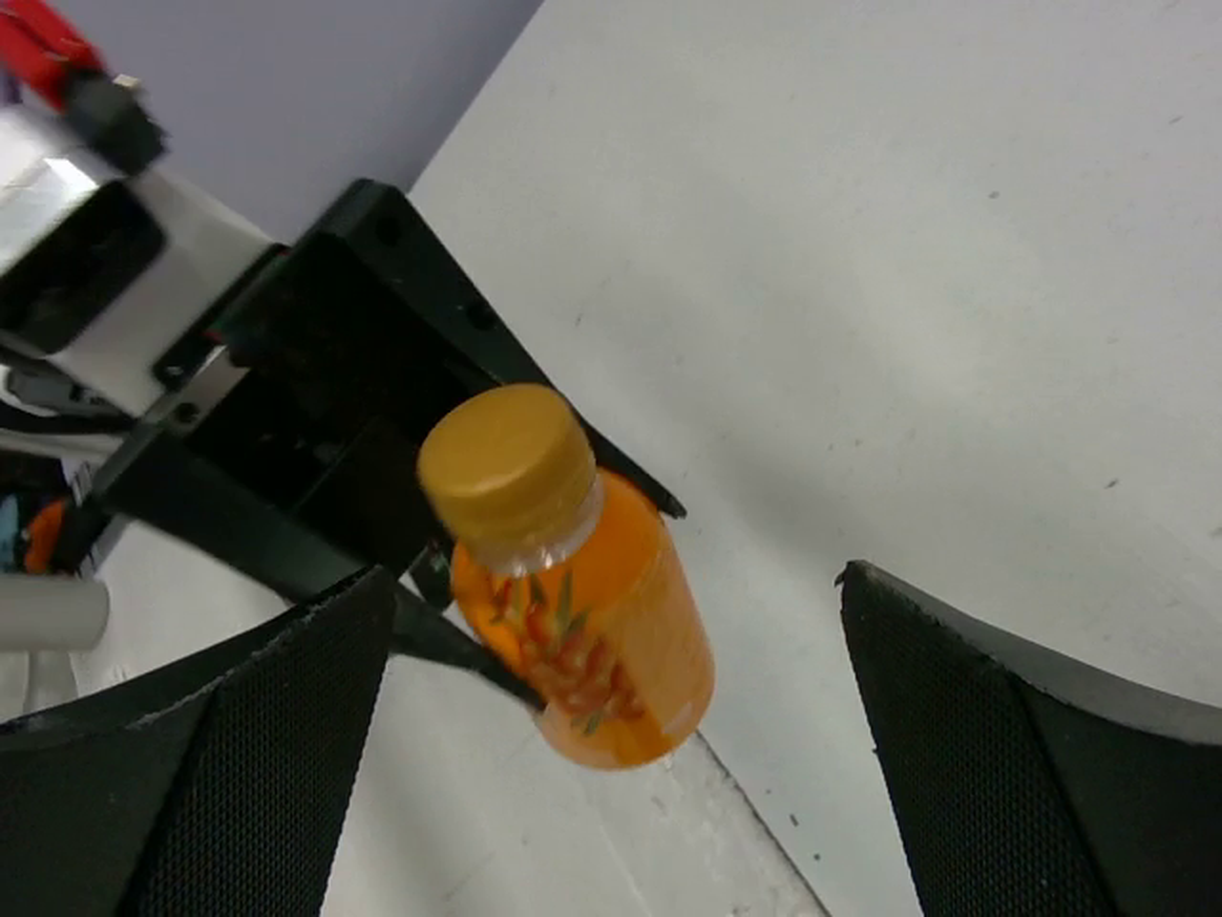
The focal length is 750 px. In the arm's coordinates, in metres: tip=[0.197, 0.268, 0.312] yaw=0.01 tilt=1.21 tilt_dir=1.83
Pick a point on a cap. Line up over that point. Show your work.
Cap: at (506, 459)
Spot straight below the gripper: (935, 627)
Gap right in the picture ≈ -0.020 m
Gap up in the picture ≈ 0.021 m
Picture right, in the arm's axes = (cos(yaw), sin(yaw)) = (cos(0.01), sin(0.01)) = (1.000, 0.010)
Picture up, in the arm's axes = (-sin(yaw), cos(yaw)) = (-0.010, 1.000)
Move = gap right · picture right + gap up · picture up = -0.020 · (1.000, 0.010) + 0.021 · (-0.010, 1.000) = (-0.020, 0.021) m
Goal = tip + move = (0.197, 0.268) + (-0.020, 0.021) = (0.177, 0.289) m
Distance to move = √((-0.020)² + 0.021²) = 0.029 m
Already lined up (within 0.02 m)? 0.029 ≥ 0.02, so no
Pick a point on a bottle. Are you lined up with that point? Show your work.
Bottle: at (566, 574)
Spot straight below the gripper: (935, 627)
Gap right in the picture ≈ -0.022 m
Gap up in the picture ≈ 0.000 m
Picture right, in the arm's axes = (cos(yaw), sin(yaw)) = (cos(0.01), sin(0.01)) = (1.000, 0.010)
Picture up, in the arm's axes = (-sin(yaw), cos(yaw)) = (-0.010, 1.000)
Move = gap right · picture right + gap up · picture up = -0.022 · (1.000, 0.010) + 0.000 · (-0.010, 1.000) = (-0.022, 0.000) m
Goal = tip + move = (0.197, 0.268) + (-0.022, 0.000) = (0.175, 0.268) m
Distance to move = √((-0.022)² + 0.000²) = 0.022 m
Lined up (within 0.02 m)? 0.022 ≥ 0.02, so no
